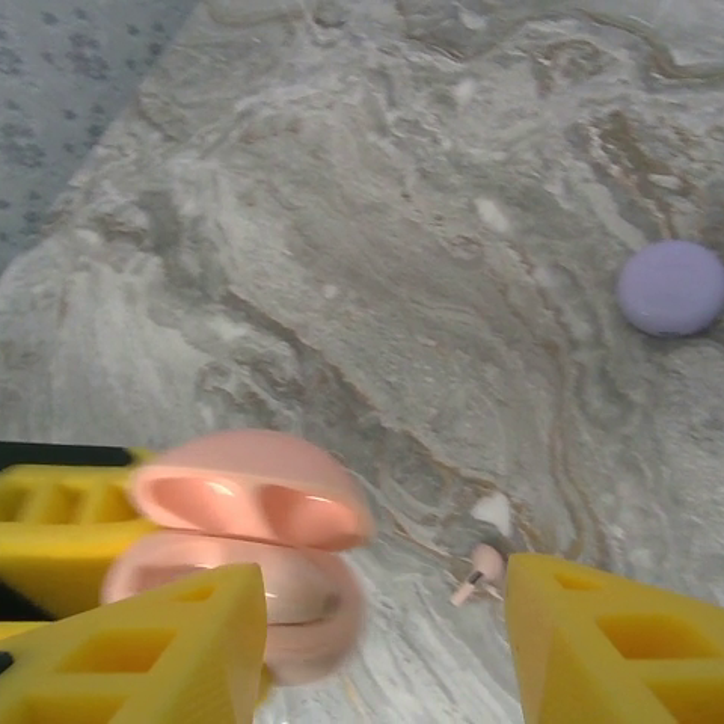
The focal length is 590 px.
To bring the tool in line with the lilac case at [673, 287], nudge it right.
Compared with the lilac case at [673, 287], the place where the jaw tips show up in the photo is lower.
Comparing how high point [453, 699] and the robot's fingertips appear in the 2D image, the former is lower.
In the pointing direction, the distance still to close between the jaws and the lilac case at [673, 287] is 19.9 cm.
